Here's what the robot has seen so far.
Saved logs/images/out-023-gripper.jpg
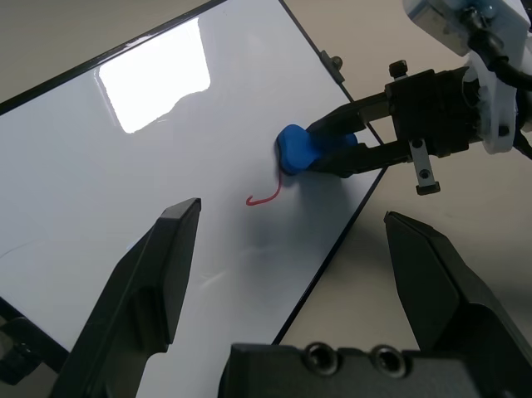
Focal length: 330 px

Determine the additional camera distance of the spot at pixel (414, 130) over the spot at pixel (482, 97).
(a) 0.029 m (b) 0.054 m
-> a
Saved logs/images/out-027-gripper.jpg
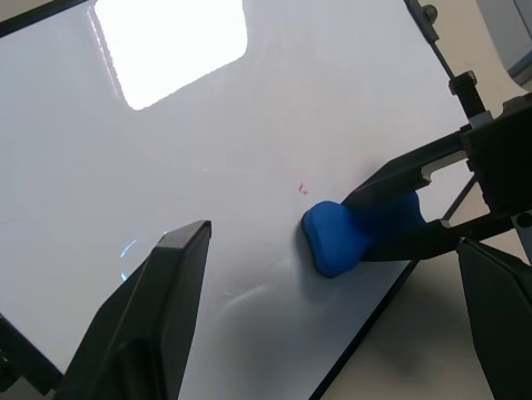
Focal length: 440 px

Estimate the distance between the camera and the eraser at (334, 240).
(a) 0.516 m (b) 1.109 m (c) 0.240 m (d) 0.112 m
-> c
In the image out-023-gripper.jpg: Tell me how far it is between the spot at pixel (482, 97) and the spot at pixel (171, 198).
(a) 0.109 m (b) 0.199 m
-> b
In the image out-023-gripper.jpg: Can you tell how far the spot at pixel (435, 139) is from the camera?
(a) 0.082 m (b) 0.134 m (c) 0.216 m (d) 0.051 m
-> c
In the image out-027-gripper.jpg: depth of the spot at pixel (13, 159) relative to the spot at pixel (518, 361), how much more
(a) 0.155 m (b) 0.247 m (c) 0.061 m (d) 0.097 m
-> d
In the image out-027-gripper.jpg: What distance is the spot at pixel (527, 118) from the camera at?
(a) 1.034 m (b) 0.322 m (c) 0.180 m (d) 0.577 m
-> c
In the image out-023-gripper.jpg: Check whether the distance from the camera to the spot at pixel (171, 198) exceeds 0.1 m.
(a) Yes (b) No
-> a
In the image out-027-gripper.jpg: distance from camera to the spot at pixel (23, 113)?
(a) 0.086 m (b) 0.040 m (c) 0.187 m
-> c
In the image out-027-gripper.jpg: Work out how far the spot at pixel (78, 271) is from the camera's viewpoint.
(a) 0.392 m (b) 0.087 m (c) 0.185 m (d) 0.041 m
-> c
